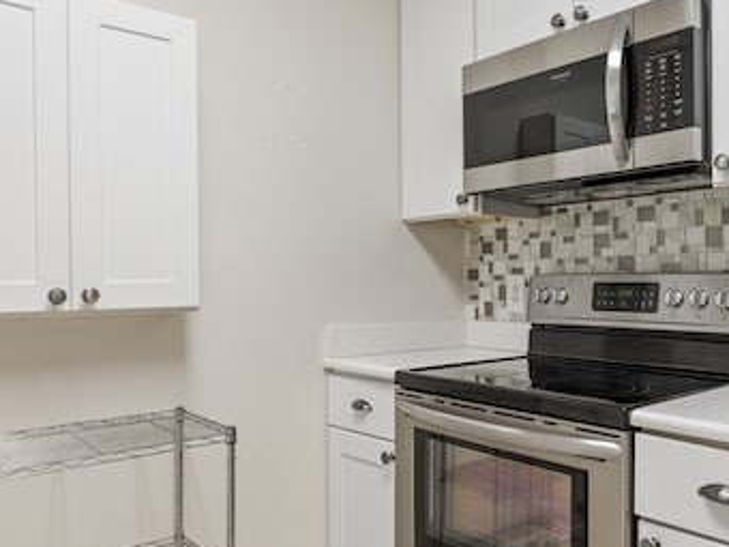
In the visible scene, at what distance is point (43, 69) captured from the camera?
164cm

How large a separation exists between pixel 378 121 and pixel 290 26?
418mm

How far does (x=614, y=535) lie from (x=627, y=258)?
0.97 metres

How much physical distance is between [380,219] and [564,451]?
1.21 meters

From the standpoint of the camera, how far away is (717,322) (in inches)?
67.6

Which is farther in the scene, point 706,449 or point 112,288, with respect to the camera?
point 112,288

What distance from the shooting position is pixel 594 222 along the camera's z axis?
215 cm

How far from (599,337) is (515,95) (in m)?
0.76

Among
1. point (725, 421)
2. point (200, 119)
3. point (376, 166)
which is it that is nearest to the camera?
point (725, 421)

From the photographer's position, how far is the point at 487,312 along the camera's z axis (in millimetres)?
2546

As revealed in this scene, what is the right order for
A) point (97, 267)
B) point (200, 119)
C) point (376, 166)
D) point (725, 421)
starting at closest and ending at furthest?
point (725, 421), point (97, 267), point (200, 119), point (376, 166)

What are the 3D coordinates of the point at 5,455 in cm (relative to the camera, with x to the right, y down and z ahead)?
(-79, 41, 165)

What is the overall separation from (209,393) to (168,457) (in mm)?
202

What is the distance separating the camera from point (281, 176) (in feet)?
7.22

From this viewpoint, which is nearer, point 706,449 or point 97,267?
point 706,449

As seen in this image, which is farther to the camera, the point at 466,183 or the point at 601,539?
the point at 466,183

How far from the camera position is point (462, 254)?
8.63 feet

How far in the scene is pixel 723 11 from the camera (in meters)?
1.49

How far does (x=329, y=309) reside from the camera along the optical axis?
7.51 ft

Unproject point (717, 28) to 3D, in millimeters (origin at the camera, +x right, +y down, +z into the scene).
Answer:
(803, -556, 1504)

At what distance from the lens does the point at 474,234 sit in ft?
8.61

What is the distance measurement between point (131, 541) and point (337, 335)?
0.82m

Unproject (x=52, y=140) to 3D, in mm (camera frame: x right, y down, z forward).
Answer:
(-689, -297, 1651)
